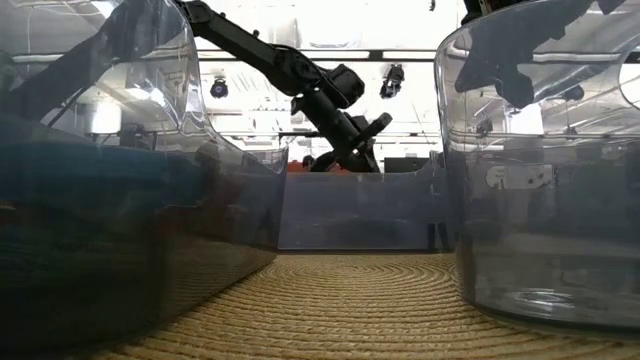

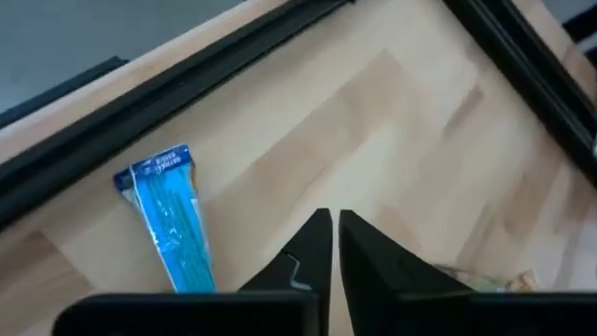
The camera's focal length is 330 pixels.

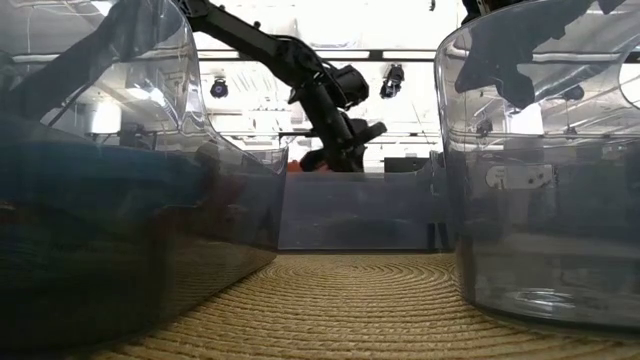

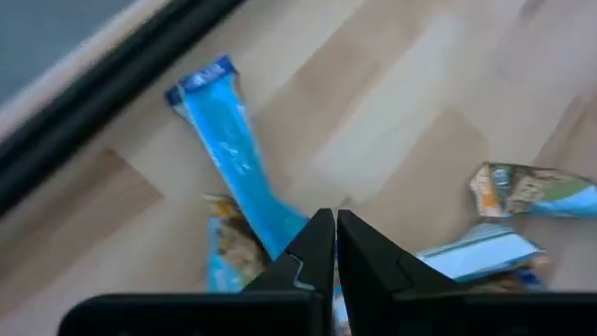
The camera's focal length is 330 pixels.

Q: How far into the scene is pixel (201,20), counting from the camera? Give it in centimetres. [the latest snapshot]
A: around 18.1 cm
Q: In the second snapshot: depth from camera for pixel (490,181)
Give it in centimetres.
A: around 29.5 cm
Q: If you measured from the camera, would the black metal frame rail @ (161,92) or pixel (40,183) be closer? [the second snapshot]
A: pixel (40,183)
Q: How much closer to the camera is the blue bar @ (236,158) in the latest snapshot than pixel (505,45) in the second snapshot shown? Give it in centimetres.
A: 17.4 cm
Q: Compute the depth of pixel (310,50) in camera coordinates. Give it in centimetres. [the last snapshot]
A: around 20.5 cm
